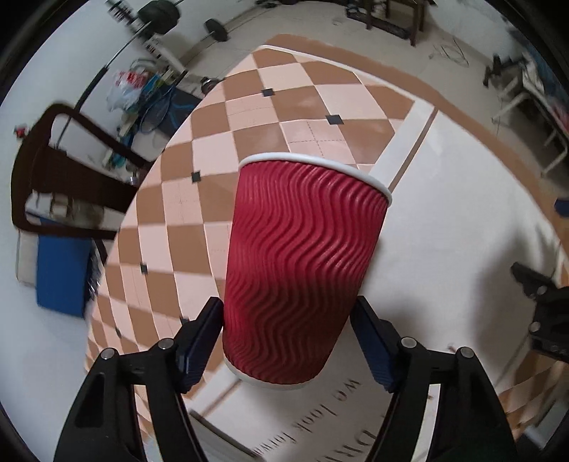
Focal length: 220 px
[INFO] sensor-to-red ribbed paper cup distance: 8 centimeters.
[INFO] the red ribbed paper cup real width: 7 centimeters.
[INFO] lens-to-tablecloth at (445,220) distance: 14 centimeters.
